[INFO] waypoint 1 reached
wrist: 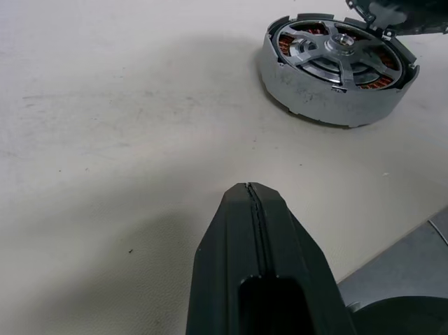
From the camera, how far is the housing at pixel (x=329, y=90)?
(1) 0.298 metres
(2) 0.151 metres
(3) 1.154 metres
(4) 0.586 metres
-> (2) 0.151 metres
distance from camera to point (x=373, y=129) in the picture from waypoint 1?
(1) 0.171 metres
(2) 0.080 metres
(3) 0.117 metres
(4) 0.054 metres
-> (1) 0.171 metres
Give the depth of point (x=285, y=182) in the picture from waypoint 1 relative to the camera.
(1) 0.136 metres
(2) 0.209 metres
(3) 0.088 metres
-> (1) 0.136 metres
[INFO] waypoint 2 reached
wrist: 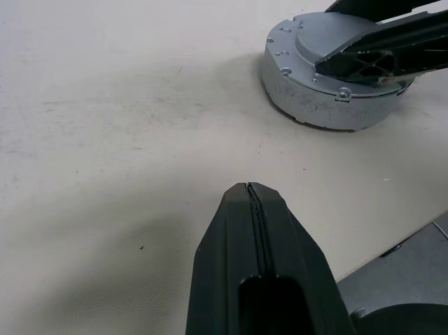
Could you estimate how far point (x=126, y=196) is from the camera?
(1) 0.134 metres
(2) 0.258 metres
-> (1) 0.134 metres
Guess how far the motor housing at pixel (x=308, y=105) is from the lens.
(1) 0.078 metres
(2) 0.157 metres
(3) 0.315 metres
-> (2) 0.157 metres
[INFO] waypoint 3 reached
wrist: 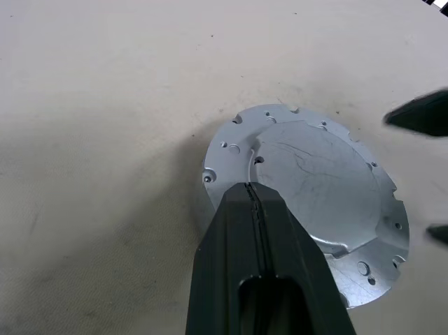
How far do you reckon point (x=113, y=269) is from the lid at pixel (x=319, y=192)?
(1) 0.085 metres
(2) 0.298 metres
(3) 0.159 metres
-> (1) 0.085 metres
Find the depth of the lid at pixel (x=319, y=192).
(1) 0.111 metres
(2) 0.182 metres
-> (1) 0.111 metres
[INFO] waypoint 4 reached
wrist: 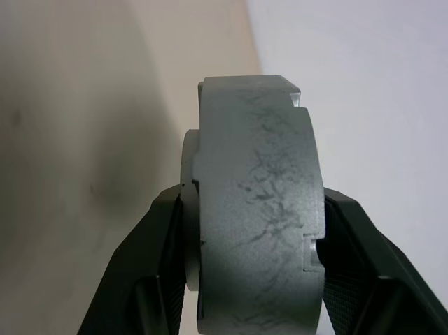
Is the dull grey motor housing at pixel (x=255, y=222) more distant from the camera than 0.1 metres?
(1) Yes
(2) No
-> (2) No
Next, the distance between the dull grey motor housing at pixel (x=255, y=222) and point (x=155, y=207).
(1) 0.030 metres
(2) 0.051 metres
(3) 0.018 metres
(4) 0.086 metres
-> (1) 0.030 metres
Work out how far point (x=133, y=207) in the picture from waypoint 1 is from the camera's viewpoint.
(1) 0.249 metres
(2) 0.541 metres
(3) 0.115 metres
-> (3) 0.115 metres
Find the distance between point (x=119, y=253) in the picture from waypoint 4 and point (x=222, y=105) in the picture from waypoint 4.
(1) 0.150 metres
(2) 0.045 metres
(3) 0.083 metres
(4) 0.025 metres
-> (2) 0.045 metres
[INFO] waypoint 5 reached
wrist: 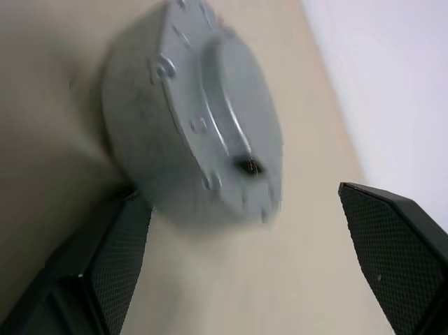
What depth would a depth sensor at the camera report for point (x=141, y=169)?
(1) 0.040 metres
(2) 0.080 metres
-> (2) 0.080 metres
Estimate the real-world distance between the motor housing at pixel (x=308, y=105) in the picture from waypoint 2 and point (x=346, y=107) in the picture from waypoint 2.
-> 0.020 metres
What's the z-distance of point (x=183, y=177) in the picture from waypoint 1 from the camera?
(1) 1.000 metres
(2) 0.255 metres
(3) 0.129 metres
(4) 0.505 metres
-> (3) 0.129 metres
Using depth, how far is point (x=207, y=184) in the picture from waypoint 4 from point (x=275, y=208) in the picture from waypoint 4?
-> 0.016 metres
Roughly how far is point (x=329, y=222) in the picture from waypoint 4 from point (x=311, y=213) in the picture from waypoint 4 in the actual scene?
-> 0.013 metres
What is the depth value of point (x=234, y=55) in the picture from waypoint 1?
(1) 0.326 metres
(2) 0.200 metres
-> (2) 0.200 metres
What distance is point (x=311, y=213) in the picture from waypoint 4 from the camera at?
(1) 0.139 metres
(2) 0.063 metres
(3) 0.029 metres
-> (2) 0.063 metres
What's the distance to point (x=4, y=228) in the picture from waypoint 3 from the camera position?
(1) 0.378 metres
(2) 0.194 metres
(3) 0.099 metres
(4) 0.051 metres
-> (3) 0.099 metres
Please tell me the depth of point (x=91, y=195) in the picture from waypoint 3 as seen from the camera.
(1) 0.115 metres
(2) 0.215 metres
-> (1) 0.115 metres
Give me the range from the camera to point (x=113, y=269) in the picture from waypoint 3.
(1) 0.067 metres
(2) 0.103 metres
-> (2) 0.103 metres
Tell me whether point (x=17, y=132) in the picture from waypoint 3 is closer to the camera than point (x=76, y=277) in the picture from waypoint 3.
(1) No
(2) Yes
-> (1) No
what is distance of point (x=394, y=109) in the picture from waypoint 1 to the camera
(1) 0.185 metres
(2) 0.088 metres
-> (1) 0.185 metres
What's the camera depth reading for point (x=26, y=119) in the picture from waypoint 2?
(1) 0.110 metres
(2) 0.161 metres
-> (2) 0.161 metres
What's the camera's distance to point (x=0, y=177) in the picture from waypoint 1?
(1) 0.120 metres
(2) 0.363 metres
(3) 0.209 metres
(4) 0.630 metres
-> (1) 0.120 metres
